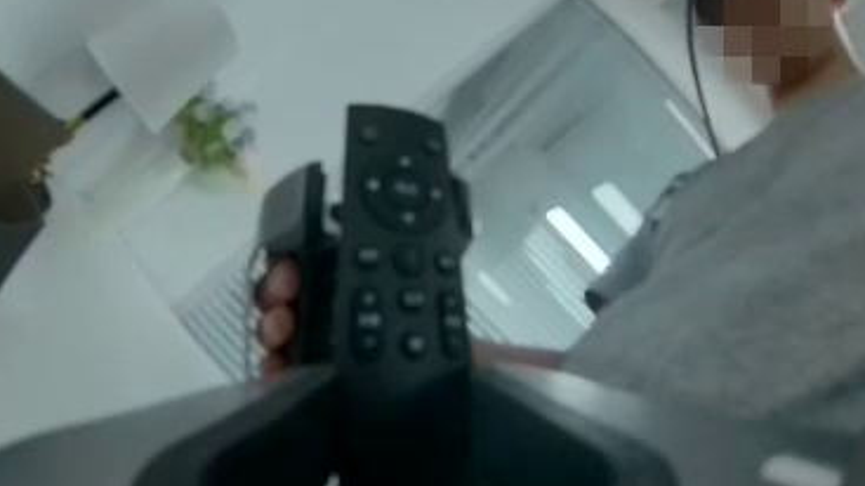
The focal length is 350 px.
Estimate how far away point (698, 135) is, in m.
1.16
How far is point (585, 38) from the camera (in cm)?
126.6
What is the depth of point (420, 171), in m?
0.12
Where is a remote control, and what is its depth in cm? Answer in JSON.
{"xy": [404, 277], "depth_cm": 10.7}
